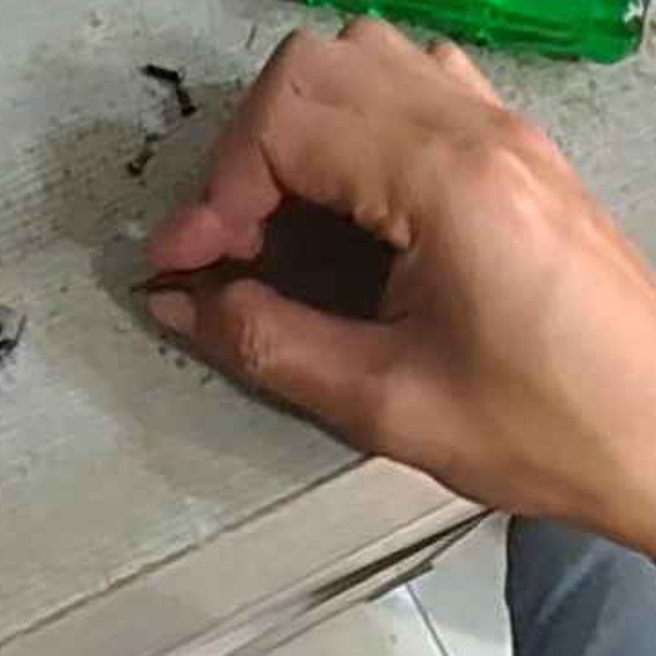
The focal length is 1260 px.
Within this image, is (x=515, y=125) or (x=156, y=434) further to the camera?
(x=156, y=434)

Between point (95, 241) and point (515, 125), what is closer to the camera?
point (515, 125)

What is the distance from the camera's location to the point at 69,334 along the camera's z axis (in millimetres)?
325

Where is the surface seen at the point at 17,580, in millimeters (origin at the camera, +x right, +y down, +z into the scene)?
(-75, 60, 308)

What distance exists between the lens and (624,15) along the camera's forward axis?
1.116 ft

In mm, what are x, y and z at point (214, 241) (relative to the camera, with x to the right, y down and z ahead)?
(-27, -20, 294)

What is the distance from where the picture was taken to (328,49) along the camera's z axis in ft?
0.964

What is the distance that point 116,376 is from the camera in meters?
0.324

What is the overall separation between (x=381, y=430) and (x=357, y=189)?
0.055 metres

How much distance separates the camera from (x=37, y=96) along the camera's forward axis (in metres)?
0.344

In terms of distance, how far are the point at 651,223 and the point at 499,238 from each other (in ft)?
0.324

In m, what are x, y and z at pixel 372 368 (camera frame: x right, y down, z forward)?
(0.010, 0.009, 0.287)

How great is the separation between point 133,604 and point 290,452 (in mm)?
278

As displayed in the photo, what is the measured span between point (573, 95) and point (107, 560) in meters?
0.179

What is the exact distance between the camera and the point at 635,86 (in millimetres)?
361

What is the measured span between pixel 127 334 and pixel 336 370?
6.5cm

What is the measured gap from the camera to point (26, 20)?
351 millimetres

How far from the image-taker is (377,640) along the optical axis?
119.0cm

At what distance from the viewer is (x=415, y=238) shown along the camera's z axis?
10.55 inches

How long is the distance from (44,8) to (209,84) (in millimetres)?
55
